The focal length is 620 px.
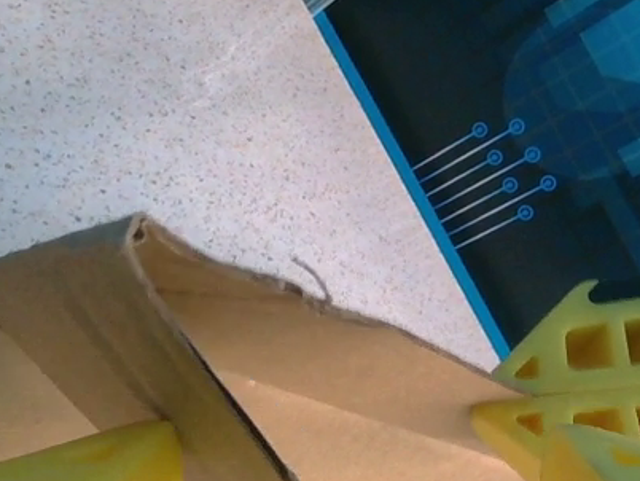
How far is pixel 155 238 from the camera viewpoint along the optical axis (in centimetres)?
7.8

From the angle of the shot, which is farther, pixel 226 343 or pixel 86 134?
pixel 86 134

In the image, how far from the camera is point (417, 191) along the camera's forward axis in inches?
29.08

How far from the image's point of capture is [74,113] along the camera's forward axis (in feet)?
1.212

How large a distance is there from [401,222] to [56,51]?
380mm

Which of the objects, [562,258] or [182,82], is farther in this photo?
[562,258]

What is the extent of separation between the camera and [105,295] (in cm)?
7.9

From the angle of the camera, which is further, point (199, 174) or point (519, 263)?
point (519, 263)

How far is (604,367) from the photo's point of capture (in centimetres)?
13.7

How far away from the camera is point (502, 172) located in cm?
71.0

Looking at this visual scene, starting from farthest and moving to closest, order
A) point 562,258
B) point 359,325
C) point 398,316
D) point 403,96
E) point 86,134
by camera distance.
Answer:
1. point 403,96
2. point 562,258
3. point 398,316
4. point 86,134
5. point 359,325

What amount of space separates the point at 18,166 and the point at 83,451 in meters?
0.281

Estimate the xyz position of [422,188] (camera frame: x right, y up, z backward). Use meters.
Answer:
(0.127, 0.064, -0.757)

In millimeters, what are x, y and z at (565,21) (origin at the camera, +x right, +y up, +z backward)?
(264, 235, -644)

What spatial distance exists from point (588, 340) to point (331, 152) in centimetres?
47.3

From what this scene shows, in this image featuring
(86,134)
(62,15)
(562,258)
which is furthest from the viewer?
(562,258)

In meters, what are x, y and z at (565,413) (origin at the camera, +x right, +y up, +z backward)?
(0.055, -0.038, -0.135)

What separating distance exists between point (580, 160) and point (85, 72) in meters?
0.514

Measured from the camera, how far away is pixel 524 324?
0.733 metres

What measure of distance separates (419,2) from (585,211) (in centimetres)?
30.7

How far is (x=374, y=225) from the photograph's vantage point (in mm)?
601

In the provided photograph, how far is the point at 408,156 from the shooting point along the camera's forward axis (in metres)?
0.761

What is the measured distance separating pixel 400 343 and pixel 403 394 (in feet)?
0.098
